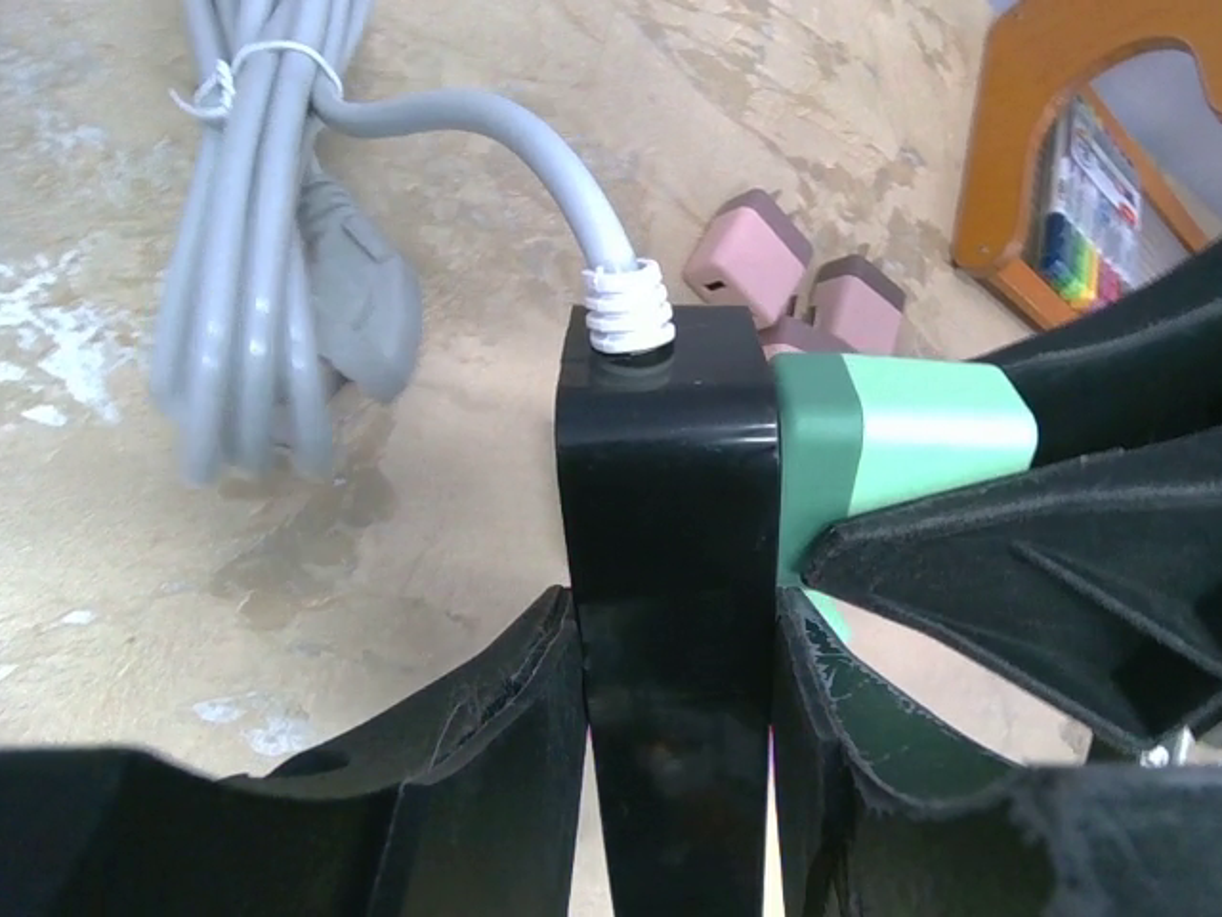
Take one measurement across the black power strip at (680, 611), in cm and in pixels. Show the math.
Physical span ≈ 2.9 cm
Endpoints: (575, 611), (772, 611)
Span in the image = 772 − 575 = 197 px
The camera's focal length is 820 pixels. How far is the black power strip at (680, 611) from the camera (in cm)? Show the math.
Distance from the camera = focal length × physical span ÷ span in the image = 820 × 2.9 ÷ 197 = 12.1 cm
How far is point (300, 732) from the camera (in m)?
0.241
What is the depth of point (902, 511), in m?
0.139
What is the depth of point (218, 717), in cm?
22.8
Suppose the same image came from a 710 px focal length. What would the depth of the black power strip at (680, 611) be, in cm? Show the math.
Distance from the camera = focal length × physical span ÷ span in the image = 710 × 2.9 ÷ 197 = 10.5 cm
